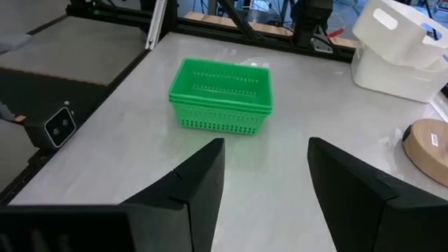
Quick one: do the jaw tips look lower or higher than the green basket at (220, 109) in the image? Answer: The jaw tips are lower in the image.
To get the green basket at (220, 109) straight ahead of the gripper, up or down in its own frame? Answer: The gripper should go down.
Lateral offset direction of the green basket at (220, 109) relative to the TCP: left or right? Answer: That's left.
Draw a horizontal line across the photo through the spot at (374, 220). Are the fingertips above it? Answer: Yes.
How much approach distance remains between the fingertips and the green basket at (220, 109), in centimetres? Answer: The green basket at (220, 109): 25.1 cm.
